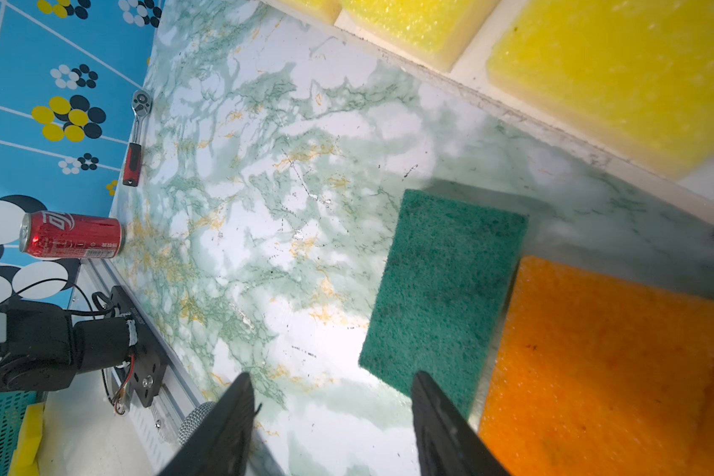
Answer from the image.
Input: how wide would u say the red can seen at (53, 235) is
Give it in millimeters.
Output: 63 millimeters
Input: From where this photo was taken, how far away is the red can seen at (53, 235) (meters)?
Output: 0.411 meters
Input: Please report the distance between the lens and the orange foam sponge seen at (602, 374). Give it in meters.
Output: 0.124 meters
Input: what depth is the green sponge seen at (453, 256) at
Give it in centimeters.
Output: 16.6 centimeters
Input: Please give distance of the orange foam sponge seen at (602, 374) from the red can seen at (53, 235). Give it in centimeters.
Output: 59.9 centimeters
